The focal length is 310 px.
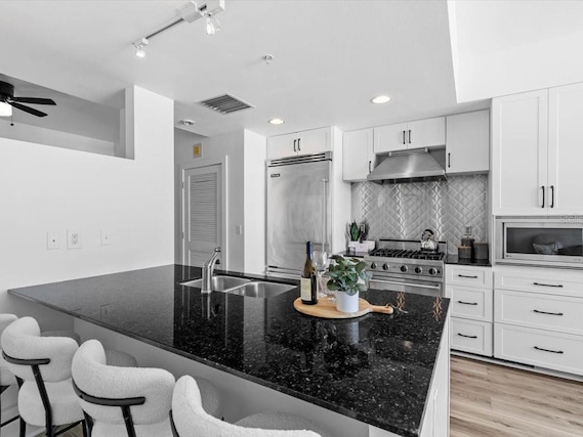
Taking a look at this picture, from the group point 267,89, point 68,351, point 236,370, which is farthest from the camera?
point 267,89

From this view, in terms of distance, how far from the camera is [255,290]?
6.87ft

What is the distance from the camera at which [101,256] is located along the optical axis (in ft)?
7.30

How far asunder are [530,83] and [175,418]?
11.3 feet

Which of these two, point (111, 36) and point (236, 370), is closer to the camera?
point (236, 370)

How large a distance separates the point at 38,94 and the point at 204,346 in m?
3.84

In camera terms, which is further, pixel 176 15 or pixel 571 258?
pixel 571 258

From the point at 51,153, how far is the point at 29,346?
1.43 meters

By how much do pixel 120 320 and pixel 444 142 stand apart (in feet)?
10.5

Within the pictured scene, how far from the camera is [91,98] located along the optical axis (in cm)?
267

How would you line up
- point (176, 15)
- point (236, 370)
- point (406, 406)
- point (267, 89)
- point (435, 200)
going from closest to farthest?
point (406, 406)
point (236, 370)
point (176, 15)
point (267, 89)
point (435, 200)

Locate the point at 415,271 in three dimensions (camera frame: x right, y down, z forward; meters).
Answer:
(1.20, 0.52, 3.02)

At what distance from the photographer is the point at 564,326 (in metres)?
2.50

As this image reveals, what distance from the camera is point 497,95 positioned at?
278 cm

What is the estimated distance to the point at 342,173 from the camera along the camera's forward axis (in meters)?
3.70

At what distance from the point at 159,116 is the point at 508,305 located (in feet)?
11.2

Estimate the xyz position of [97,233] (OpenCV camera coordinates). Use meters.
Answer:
(-1.41, 0.11, 2.20)

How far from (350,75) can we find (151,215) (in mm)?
1938

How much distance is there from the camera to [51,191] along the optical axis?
1.95m

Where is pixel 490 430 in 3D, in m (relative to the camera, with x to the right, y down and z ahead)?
(1.21, 1.30, 1.92)

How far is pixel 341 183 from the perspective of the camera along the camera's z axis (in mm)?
3710

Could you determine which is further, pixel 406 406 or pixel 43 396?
pixel 43 396

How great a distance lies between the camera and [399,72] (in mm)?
2228
